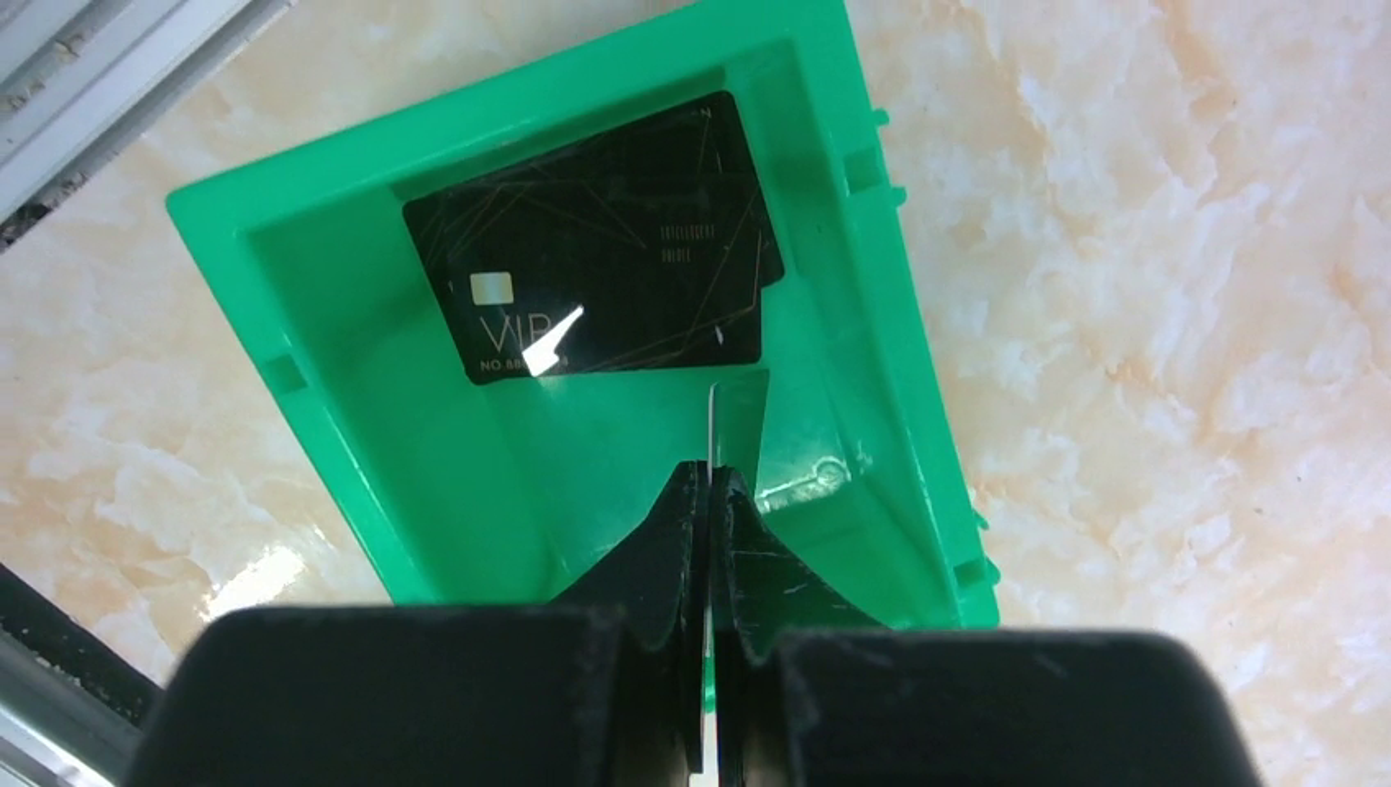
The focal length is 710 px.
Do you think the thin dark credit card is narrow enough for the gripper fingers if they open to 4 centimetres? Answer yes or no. no
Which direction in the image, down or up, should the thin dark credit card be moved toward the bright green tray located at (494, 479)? down
